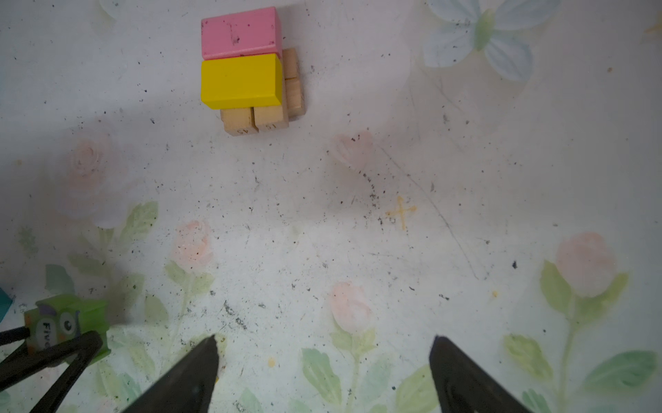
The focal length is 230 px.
fingertips to the yellow block seen at [239, 80], forward component along the tool axis only? Roughly is fine. Say it as you would aloud. fourteen centimetres
fingertips to the pink block seen at [238, 32], forward component along the tool axis only? Roughly is fine. Say it as you would aloud. fifteen centimetres
In the end effector frame, what up/down move lines me up with the pink block seen at [238, 32]? Roughly is fine. Say it as you would aloud. thirteen centimetres up
Q: lateral offset of the pink block seen at [238, 32] from the end effector's fingertips. Roughly is fine. Say it as you would aloud. six centimetres to the left
Horizontal and vertical move so the jaws point at the yellow block seen at [239, 80]? Roughly is fine. Say it as you would aloud. six centimetres to the left / ten centimetres up
